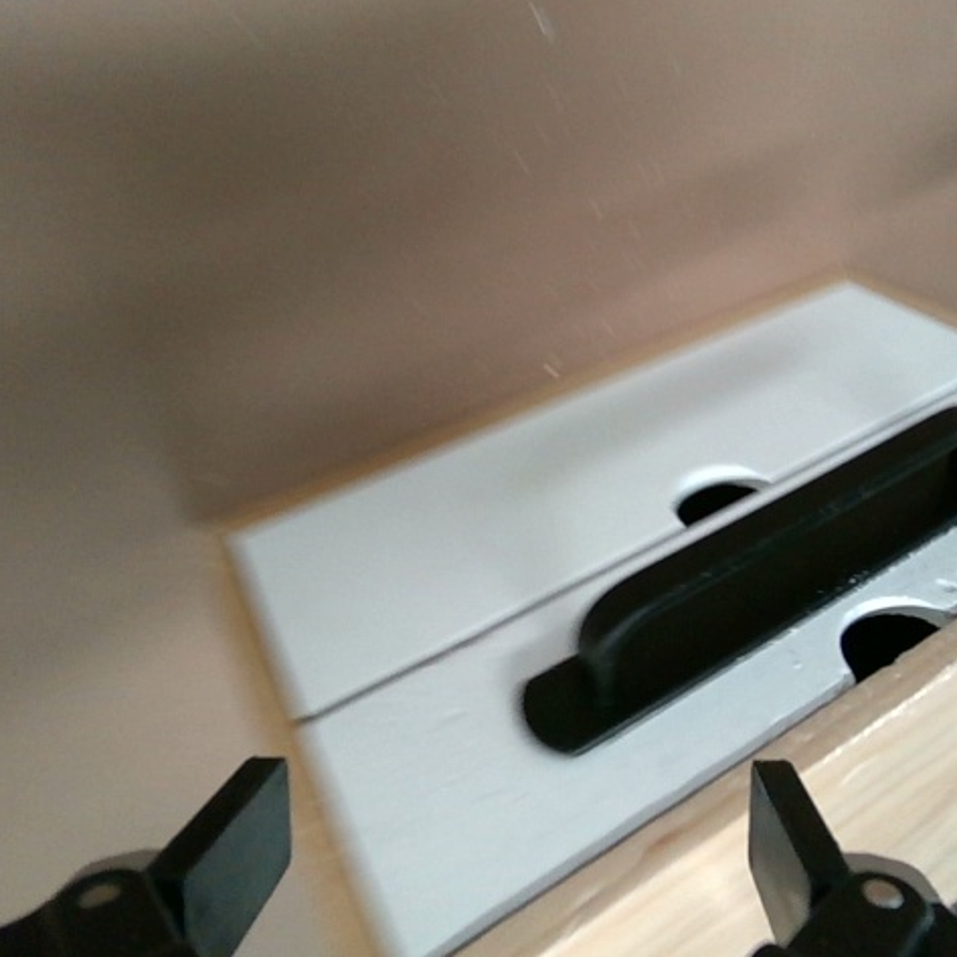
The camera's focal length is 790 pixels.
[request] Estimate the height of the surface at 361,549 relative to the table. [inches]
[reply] 1.8
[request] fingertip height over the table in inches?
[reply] 7.4
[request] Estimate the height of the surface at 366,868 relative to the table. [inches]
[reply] 6.3
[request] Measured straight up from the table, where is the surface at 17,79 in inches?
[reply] 0.0
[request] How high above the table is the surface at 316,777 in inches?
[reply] 5.0
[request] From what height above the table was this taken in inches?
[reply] 10.7
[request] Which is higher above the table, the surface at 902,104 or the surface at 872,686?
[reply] surface at 872,686
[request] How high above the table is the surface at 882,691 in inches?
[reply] 7.8
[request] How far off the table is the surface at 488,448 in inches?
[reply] 0.9
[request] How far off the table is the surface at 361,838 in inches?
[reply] 6.0
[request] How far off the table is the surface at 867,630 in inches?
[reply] 7.0
